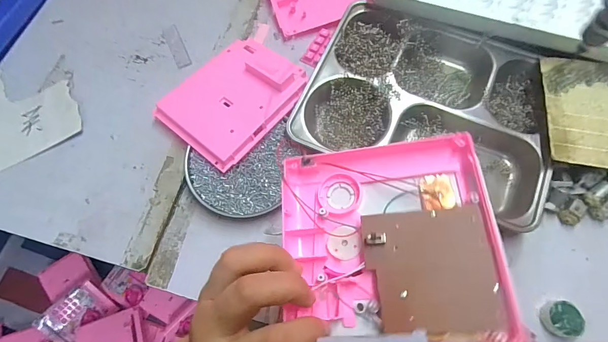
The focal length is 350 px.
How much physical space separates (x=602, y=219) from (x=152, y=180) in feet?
1.66

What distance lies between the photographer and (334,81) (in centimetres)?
42.2

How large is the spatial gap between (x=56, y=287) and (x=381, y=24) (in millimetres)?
1063

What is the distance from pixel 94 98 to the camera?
17.92 inches

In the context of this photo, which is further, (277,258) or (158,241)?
(158,241)

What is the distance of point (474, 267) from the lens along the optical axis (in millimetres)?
207

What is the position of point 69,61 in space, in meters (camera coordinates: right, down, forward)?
(-0.322, -0.151, 0.480)

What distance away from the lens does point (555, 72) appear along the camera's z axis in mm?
392

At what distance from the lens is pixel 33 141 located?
17.01 inches

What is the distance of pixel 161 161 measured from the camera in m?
0.42

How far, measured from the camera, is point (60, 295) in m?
0.94

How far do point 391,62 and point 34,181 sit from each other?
447 mm

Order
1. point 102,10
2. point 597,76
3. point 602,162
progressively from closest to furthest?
1. point 602,162
2. point 597,76
3. point 102,10

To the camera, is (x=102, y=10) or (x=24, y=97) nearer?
(x=24, y=97)

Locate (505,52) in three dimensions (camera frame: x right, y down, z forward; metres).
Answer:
(0.246, -0.145, 0.427)

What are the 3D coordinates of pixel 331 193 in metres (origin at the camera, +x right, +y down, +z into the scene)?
(0.020, 0.016, 0.258)

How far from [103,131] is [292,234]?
0.32m

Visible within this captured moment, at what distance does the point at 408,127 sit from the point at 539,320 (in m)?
0.24

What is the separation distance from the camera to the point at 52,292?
0.95 metres

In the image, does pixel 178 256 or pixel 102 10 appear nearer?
pixel 178 256

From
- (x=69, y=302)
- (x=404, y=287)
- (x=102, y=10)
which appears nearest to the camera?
(x=404, y=287)

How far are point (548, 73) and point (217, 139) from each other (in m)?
0.38

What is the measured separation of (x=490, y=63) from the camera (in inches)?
16.69
